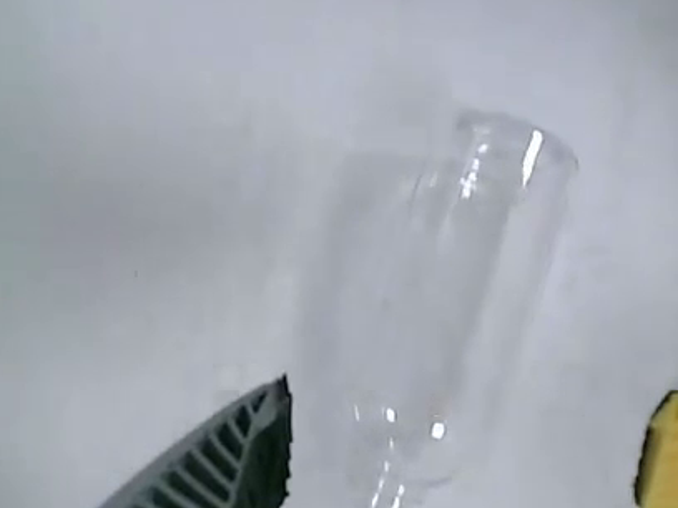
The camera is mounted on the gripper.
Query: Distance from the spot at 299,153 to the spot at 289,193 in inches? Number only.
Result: 0.5
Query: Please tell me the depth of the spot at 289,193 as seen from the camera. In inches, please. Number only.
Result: 9.4
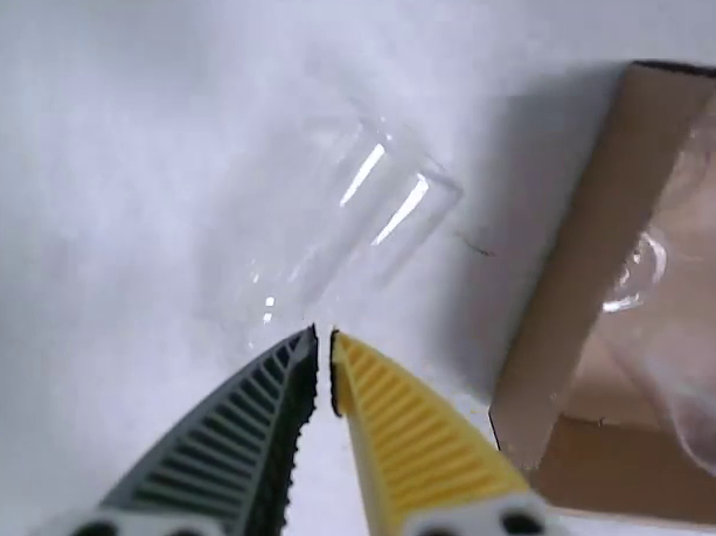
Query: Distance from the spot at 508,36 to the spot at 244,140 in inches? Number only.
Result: 3.6
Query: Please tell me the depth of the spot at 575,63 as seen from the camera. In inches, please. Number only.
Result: 6.7
